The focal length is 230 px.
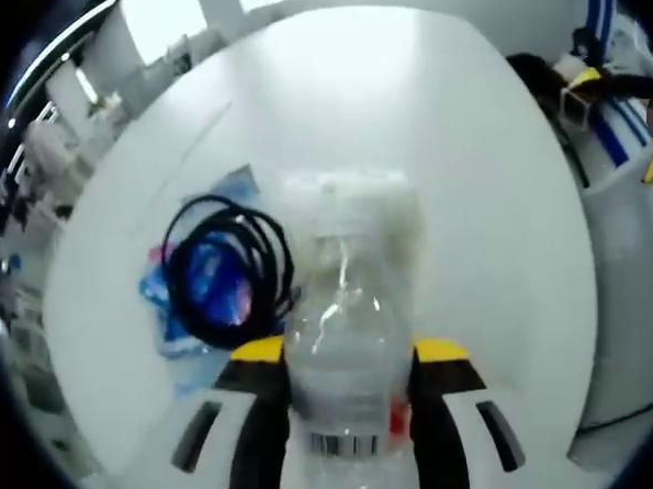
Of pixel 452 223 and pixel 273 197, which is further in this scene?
pixel 273 197

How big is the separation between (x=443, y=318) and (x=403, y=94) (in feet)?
1.054

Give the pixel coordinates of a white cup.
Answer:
[400, 222]

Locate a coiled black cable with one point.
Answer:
[229,269]

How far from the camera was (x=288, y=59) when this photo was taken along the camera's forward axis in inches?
17.73

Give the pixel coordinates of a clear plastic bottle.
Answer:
[345, 349]

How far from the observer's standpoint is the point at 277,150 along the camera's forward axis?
0.270 meters

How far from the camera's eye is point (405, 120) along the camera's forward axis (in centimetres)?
26.1

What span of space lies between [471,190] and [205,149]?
0.367 meters

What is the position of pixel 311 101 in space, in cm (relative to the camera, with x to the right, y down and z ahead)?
(-2.8, -22.3, 31.5)

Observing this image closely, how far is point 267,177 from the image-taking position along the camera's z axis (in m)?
0.250

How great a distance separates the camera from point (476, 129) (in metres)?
0.239

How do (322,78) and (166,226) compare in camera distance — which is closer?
(166,226)

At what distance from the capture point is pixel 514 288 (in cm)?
15.1

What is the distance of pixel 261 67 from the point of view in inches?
17.98

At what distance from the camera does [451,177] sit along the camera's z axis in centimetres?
21.0

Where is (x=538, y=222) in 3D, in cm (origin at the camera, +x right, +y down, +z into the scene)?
(22.3, -2.4, 17.0)

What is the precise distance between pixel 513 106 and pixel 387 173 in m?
0.323

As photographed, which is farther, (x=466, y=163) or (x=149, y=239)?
(x=149, y=239)

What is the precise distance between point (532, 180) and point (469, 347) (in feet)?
0.716
